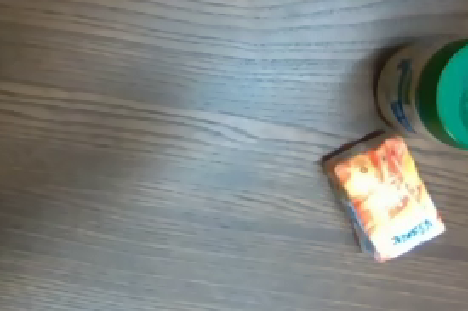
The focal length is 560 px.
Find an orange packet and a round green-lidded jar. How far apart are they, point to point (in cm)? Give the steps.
Orange packet: at (378, 187), depth: about 36.4 cm
Round green-lidded jar: at (462, 87), depth: about 30.9 cm
Gap across the image: about 7.0 cm
Depth gap = 36.4 - 30.9 = 5.5 cm
Distance = sqrt(gap across the image^2 + depth gap^2) = sqrt(7.0^2 + 5.5^2) = 8.9 cm
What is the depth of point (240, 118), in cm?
38.7
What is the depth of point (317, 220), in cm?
39.5
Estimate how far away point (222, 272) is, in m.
0.39
